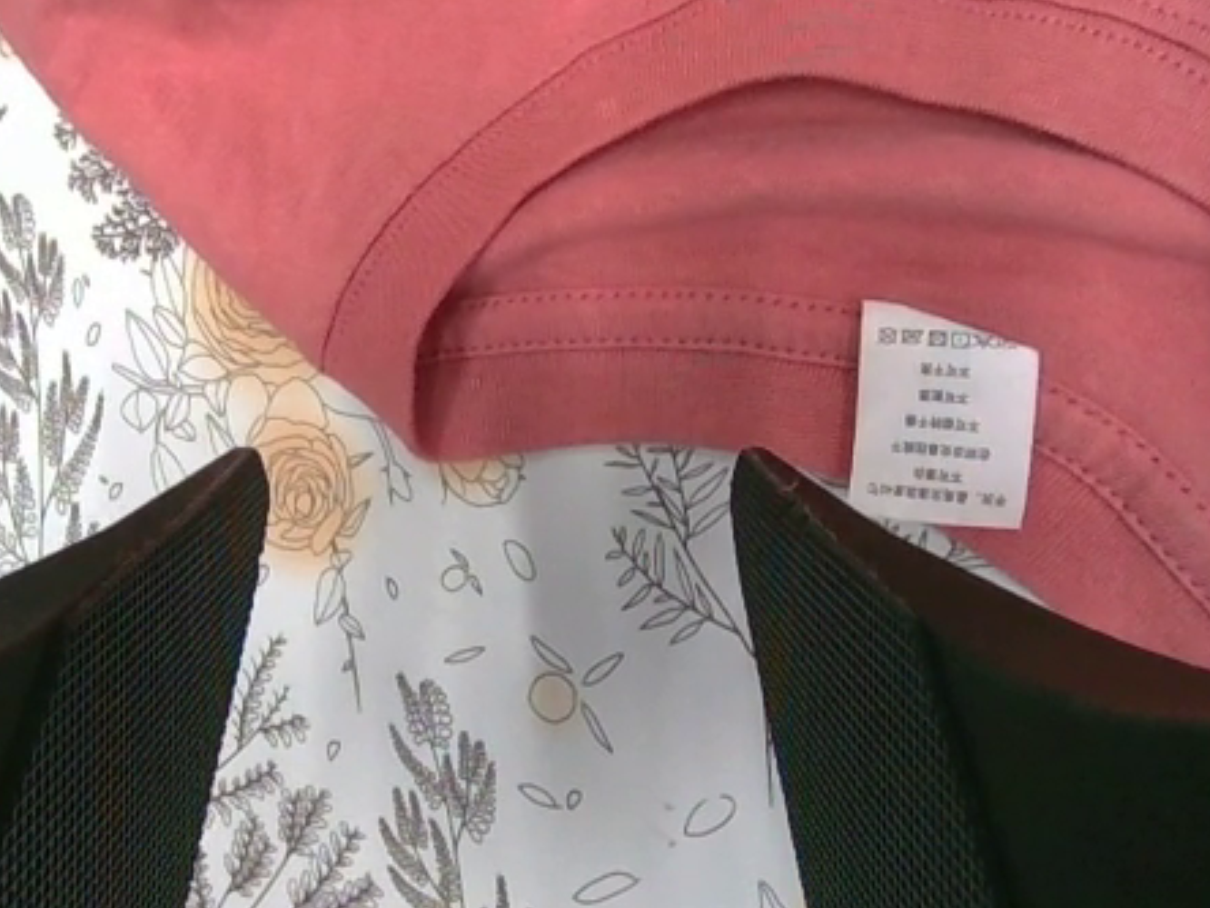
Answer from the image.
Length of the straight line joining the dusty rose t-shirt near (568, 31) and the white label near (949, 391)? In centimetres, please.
8.8
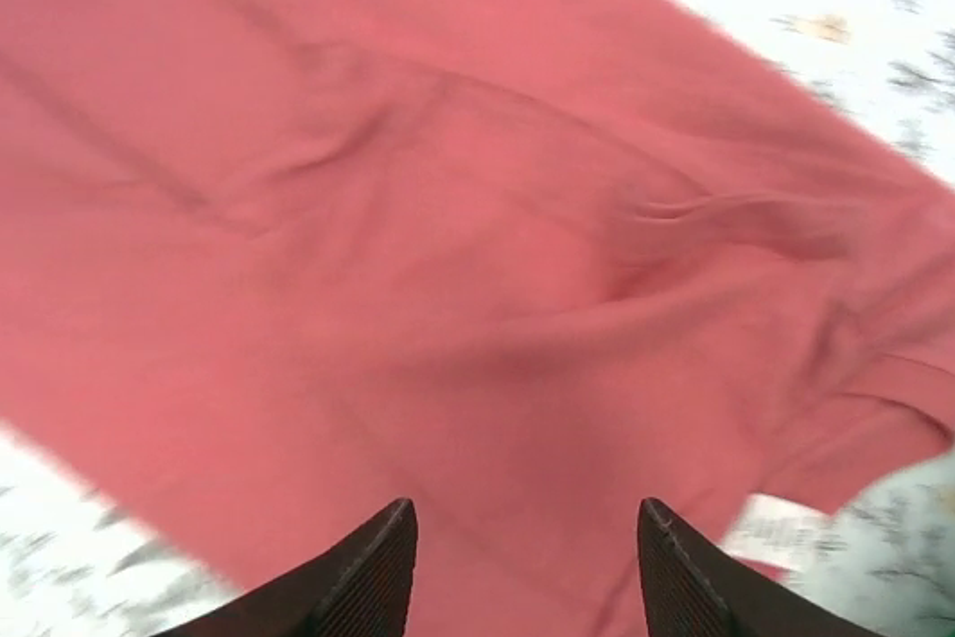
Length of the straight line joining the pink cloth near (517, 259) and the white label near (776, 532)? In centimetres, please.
14.3
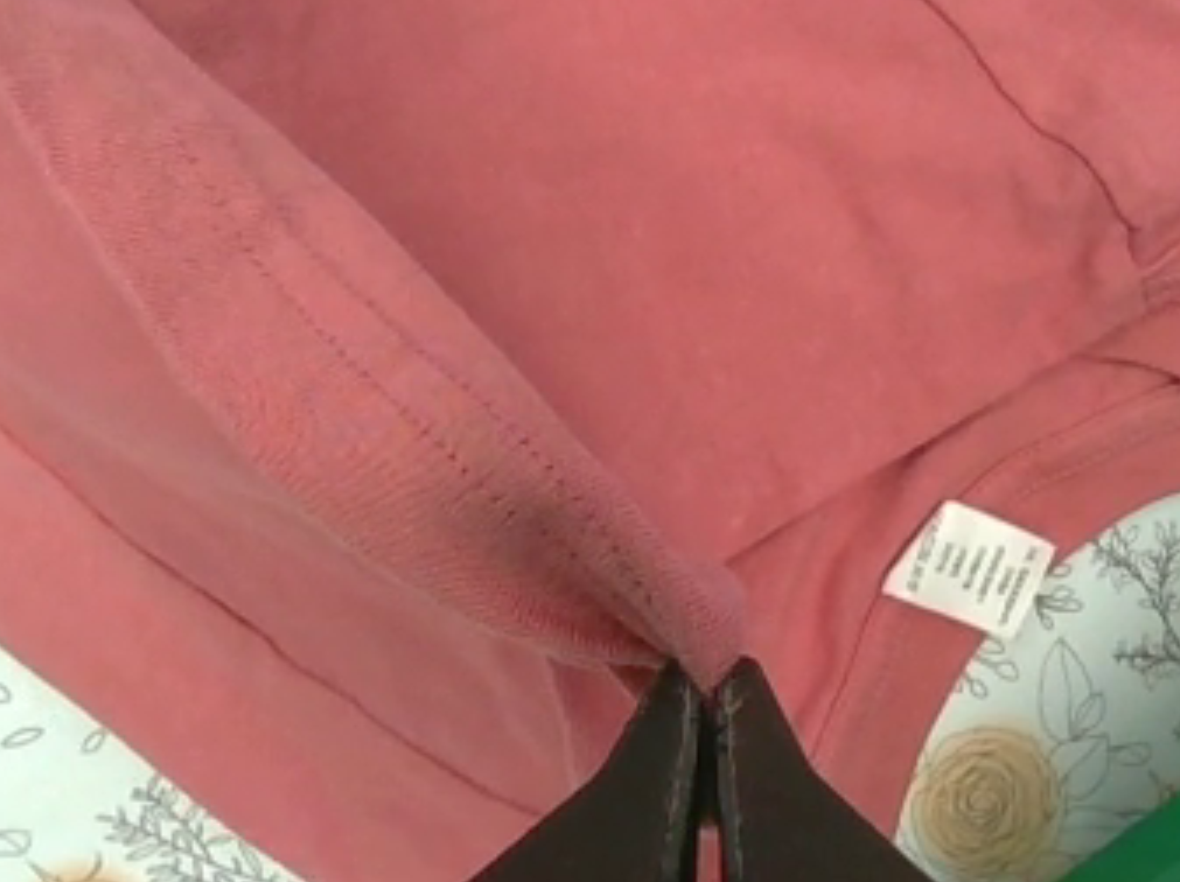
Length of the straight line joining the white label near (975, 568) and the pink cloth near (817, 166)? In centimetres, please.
10.0
